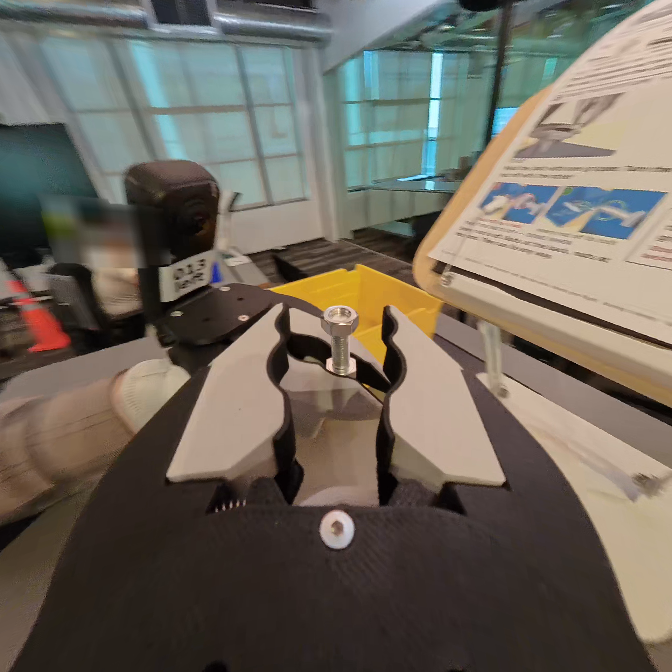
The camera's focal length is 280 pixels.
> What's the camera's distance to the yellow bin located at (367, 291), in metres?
0.529
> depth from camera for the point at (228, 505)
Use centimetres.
6.4
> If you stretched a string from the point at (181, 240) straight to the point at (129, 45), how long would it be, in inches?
210.3
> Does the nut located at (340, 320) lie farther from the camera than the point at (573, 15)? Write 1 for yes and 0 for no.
0
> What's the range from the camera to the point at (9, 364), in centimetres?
272.4
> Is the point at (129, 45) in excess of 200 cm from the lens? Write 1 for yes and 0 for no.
1
